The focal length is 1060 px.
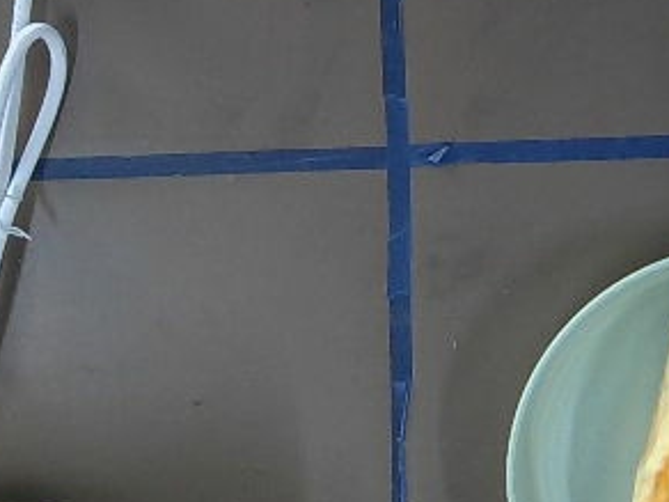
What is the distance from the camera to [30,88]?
462 mm

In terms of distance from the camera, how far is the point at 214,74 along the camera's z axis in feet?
1.514

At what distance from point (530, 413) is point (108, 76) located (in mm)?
236

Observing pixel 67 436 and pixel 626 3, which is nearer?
pixel 626 3

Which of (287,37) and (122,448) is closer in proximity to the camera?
(287,37)

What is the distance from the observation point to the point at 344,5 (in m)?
0.455

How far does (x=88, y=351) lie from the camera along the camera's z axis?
1.591 ft

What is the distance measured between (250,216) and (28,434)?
145mm

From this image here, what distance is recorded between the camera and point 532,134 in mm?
464

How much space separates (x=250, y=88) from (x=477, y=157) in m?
0.104

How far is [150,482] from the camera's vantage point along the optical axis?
1.625 ft

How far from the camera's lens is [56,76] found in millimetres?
459

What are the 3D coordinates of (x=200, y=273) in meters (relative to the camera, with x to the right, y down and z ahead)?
(-0.060, 0.010, 0.478)

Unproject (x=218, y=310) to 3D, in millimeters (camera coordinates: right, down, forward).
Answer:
(-52, 27, 481)

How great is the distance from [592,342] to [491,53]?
0.133 m

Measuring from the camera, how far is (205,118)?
1.525ft

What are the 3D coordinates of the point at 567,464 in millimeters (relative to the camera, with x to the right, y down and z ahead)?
(103, 94, 480)

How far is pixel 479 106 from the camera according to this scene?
0.462 m

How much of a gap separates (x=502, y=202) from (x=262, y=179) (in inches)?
4.21

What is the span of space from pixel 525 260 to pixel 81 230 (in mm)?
199

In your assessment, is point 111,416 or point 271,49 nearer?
point 271,49
